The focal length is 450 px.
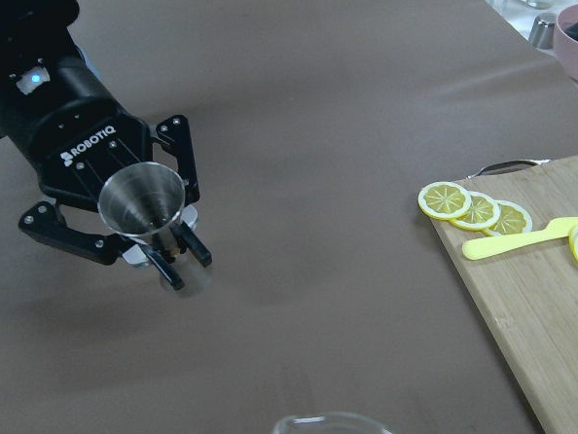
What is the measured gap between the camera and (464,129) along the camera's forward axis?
2.061 feet

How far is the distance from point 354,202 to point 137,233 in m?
0.33

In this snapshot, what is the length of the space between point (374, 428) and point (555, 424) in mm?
146

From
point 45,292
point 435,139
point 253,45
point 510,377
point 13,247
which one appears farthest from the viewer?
point 253,45

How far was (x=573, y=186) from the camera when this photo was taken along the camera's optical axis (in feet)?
1.72

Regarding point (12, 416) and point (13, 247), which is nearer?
point (12, 416)

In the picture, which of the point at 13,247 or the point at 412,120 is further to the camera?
the point at 412,120

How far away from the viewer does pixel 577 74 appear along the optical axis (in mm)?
805

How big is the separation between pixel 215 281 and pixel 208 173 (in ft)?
0.57

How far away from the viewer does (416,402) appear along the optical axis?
1.305ft

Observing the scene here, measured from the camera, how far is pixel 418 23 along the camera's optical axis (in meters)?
0.83

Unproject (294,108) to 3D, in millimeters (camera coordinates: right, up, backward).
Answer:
(8, 166, -689)

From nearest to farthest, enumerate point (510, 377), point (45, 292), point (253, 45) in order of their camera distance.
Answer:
1. point (510, 377)
2. point (45, 292)
3. point (253, 45)

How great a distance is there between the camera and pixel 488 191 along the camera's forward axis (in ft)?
1.73

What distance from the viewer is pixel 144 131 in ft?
1.06

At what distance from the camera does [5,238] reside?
0.56m

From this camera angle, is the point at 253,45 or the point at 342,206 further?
the point at 253,45

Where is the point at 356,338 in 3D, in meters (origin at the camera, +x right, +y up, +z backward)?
(0.067, -0.119, -0.441)

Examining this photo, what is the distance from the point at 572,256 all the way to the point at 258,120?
44.3 centimetres

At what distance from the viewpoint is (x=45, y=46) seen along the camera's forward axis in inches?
11.37

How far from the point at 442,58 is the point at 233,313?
0.56 meters

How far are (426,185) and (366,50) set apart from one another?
0.34 m

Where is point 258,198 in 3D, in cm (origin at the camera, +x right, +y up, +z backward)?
(-3.9, 2.4, -57.3)
